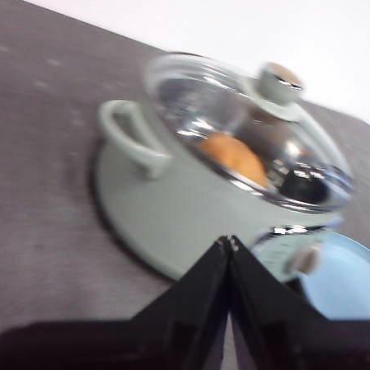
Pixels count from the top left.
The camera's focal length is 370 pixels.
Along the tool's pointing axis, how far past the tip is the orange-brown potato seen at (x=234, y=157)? 239 mm ahead.
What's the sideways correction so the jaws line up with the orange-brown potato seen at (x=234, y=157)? Approximately 7 mm right.
